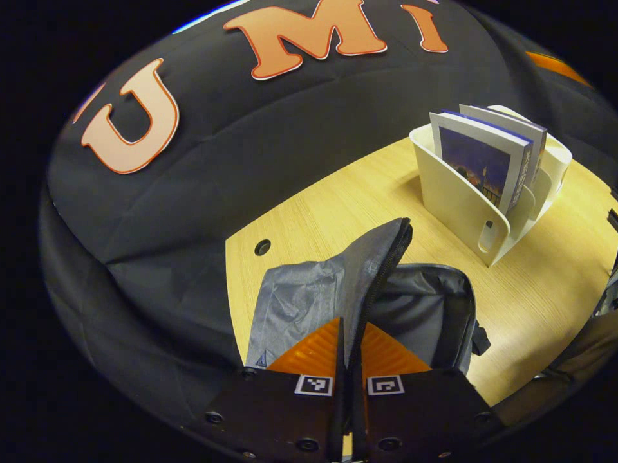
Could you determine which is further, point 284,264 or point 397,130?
point 397,130

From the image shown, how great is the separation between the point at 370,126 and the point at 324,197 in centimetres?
28.7

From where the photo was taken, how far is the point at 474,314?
184 mm

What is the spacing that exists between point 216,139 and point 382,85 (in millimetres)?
473

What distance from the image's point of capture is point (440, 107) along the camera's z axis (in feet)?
1.639

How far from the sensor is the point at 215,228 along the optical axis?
634 millimetres

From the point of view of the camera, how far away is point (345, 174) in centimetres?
60.8

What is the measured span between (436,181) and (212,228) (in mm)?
641

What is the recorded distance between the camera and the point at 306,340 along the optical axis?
105mm

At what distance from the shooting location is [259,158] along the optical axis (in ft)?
1.690

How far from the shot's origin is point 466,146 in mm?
206

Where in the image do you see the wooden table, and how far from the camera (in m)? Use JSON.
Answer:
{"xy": [333, 212], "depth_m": 0.524}

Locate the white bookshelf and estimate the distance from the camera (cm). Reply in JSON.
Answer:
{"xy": [458, 202], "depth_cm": 26.8}

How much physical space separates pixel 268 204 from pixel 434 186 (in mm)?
485

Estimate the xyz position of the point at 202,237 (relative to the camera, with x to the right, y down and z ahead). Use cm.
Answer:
(-36.7, 2.1, 63.9)

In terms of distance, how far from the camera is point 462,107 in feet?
0.746

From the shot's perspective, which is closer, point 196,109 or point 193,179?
point 196,109

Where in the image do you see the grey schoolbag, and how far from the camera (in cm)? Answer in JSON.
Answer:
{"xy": [306, 296], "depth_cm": 36.3}

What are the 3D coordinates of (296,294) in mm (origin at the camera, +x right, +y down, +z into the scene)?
(-27, 136, 375)

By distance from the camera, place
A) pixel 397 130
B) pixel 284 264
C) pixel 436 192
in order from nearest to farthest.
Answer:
pixel 436 192
pixel 284 264
pixel 397 130
